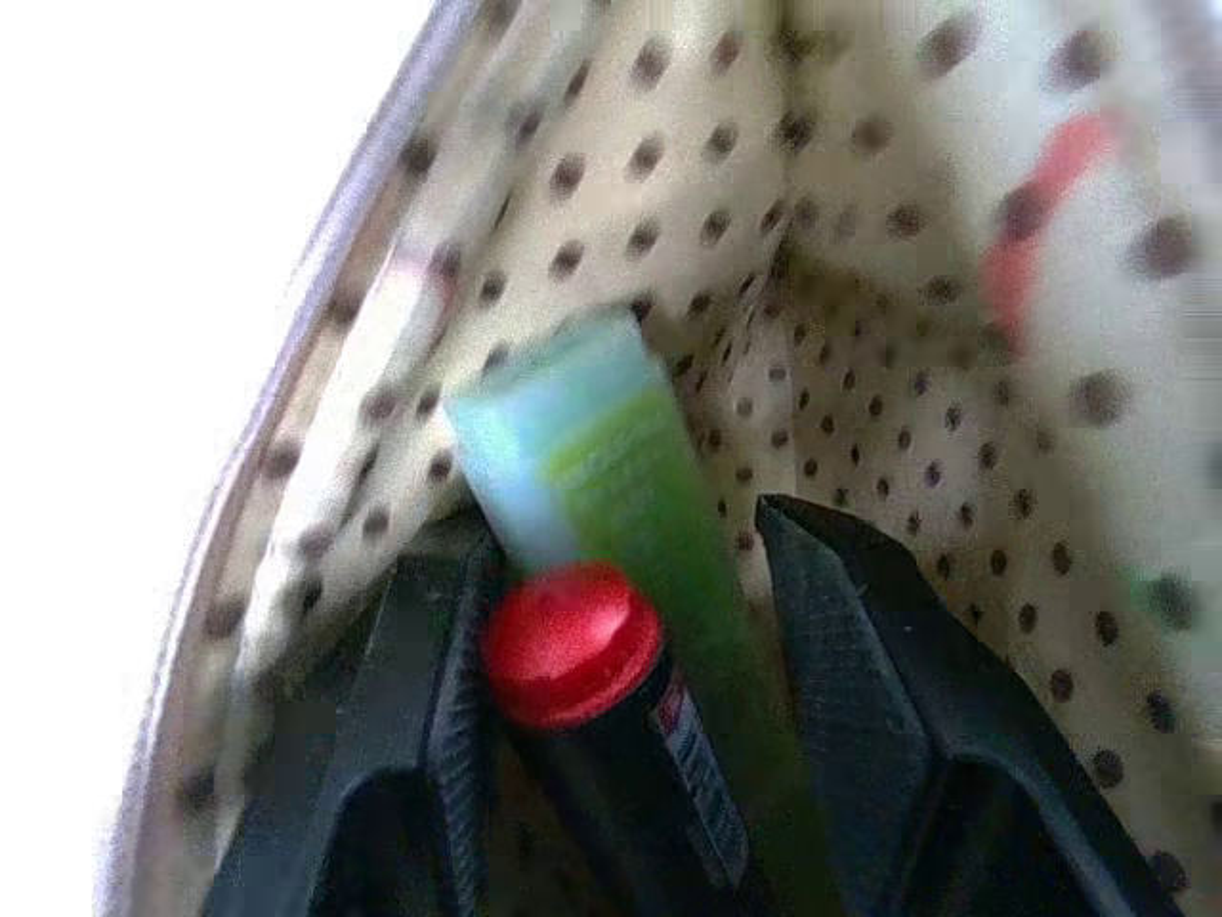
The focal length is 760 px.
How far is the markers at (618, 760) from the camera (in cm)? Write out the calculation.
Physical size: about 1.8 cm
Edge pixels: (549, 791), (701, 725)
Size in pixels = sqrt((701 - 549)^2 + (791 - 725)^2) = 166 px
Distance from the camera = focal length * physical size / size in pixels = 760 * 1.8 / 166 = 8.2 cm
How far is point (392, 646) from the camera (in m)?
0.069
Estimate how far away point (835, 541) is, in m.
0.081
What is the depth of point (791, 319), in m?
0.127
